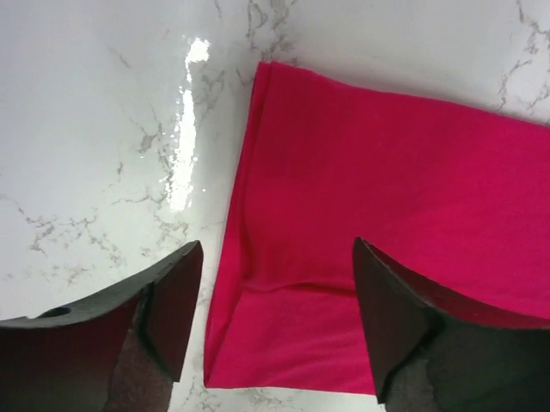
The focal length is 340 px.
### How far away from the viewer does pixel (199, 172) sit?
approximately 0.183m

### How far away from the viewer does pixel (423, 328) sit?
approximately 0.077m

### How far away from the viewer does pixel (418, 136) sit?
approximately 0.180m

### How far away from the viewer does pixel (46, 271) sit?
approximately 0.207m

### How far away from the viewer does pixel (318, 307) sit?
approximately 0.230m

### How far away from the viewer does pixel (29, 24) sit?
approximately 0.145m

